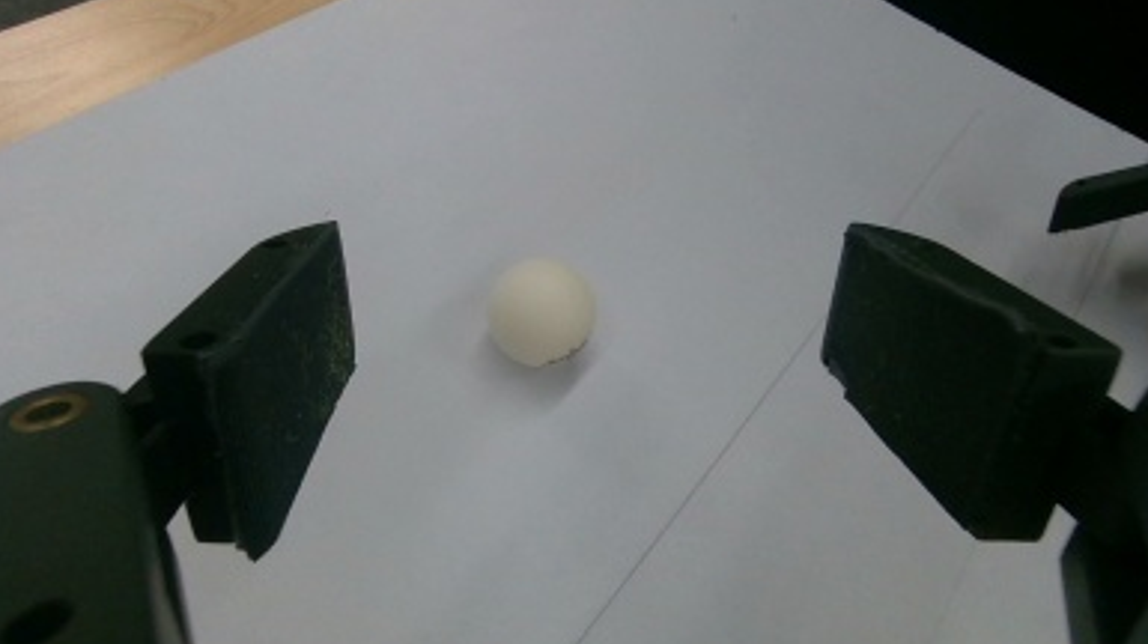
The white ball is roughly 3.7 centimeters across.
